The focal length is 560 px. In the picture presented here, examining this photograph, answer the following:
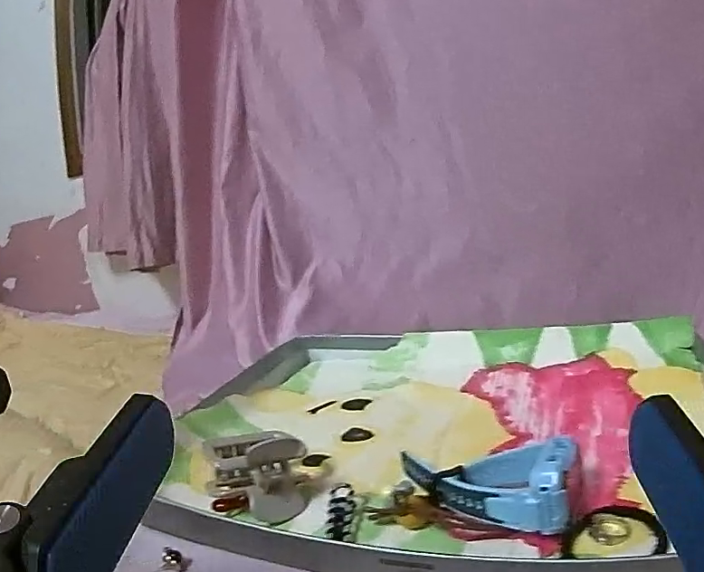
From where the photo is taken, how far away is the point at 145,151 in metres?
1.461

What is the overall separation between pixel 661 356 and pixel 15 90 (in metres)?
2.276

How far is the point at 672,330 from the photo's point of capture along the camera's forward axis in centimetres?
38.0

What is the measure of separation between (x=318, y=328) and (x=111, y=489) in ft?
2.953

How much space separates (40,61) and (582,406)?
2.081m

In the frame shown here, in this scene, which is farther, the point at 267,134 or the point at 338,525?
the point at 267,134

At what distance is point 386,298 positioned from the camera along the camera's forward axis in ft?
3.370

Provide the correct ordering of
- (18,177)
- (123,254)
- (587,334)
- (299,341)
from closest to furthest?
1. (587,334)
2. (299,341)
3. (123,254)
4. (18,177)

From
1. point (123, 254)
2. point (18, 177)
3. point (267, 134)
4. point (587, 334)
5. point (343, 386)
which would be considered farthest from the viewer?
point (18, 177)

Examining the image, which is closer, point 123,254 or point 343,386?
point 343,386

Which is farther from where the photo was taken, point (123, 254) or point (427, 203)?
point (123, 254)

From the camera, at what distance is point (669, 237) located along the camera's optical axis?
0.878 m

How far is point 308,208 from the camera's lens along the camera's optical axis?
3.482 ft

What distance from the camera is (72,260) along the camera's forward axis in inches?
73.03

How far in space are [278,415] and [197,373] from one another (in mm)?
689

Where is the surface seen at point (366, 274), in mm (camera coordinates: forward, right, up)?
(1040, 28, 21)

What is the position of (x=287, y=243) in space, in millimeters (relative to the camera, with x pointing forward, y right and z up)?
(1061, -124, 81)

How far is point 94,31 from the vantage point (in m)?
1.628

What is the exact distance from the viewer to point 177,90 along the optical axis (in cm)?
109.7

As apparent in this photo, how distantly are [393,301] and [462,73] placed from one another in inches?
17.55

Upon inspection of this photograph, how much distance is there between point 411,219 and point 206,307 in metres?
0.491

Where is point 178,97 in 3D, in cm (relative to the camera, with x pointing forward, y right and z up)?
(110.1, -37.6, 39.5)

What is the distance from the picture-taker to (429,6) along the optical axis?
3.163 feet
